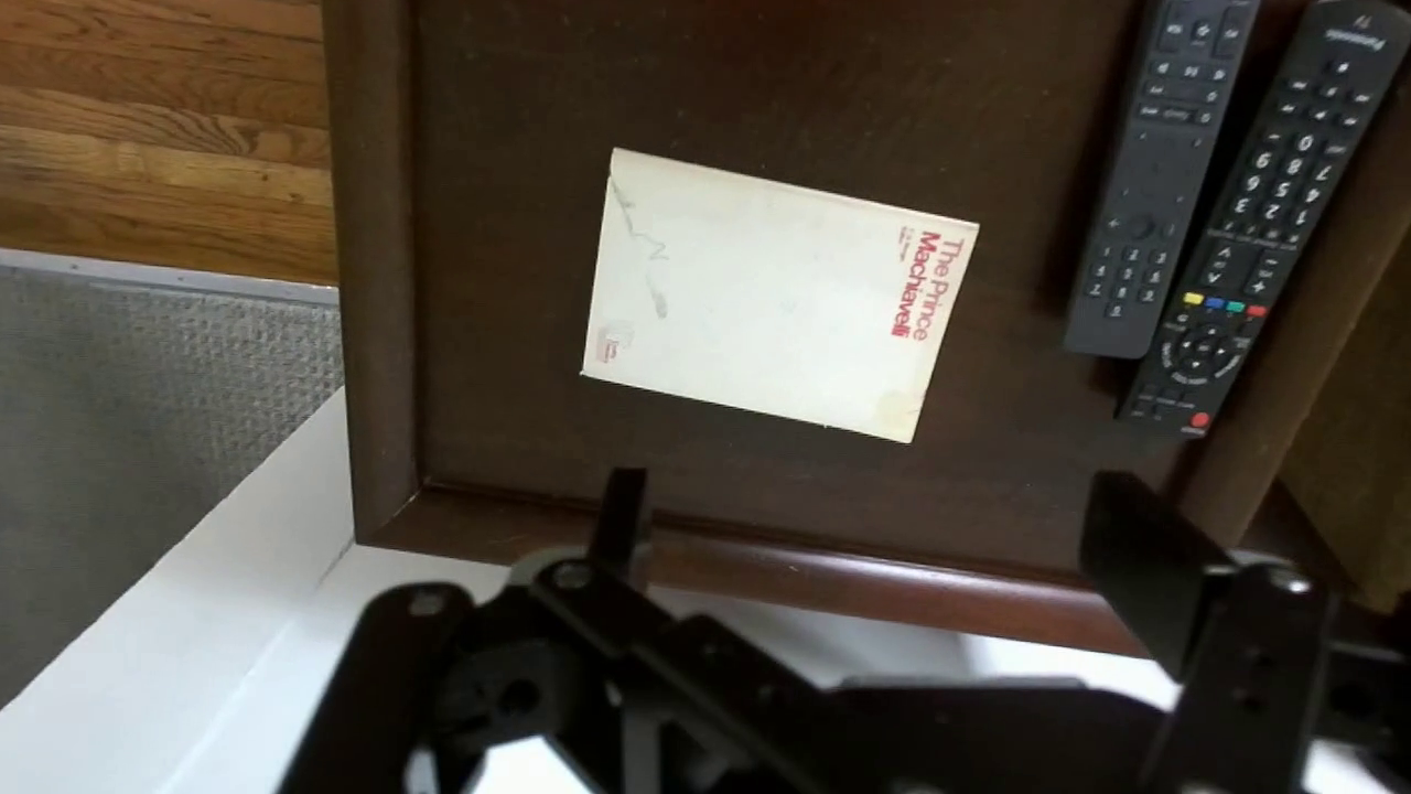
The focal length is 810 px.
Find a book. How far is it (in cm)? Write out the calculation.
Position in the image: (779, 296)
Edges: (596, 261), (943, 335)
Span in pixels = sqrt((943 - 596)^2 + (335 - 261)^2) = 355 px
Real span: about 19.0 cm
Depth = focal length * real span / span in pixels = 810 * 19.0 / 355 = 43.4 cm
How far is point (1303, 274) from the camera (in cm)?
39.5
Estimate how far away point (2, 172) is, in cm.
114.9
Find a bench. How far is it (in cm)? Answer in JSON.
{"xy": [496, 277], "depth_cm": 43.6}
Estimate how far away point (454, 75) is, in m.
0.392
